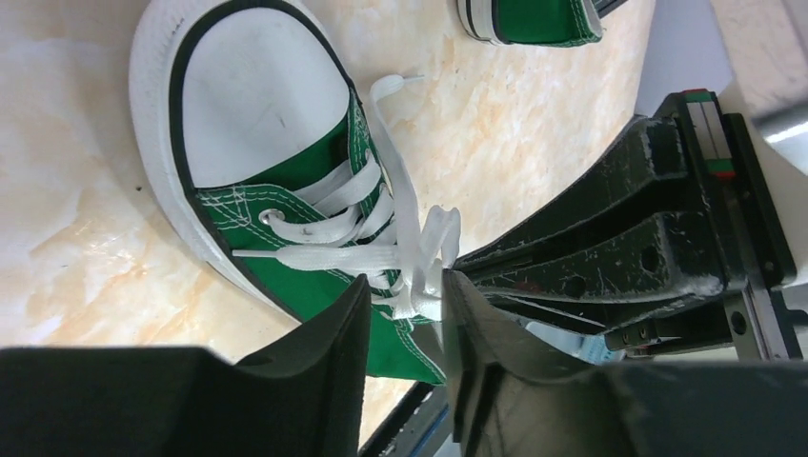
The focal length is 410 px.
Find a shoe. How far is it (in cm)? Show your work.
Position in the image: (548, 23)
Edges: (462, 23), (599, 23)
Size in pixels = 599 - 462 = 137 px
Physical size: about 8.0 cm
Depth = focal length * physical size / size in pixels = 410 * 8.0 / 137 = 23.9 cm
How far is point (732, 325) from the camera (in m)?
0.110
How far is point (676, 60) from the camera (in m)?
0.609
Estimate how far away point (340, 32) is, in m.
0.199
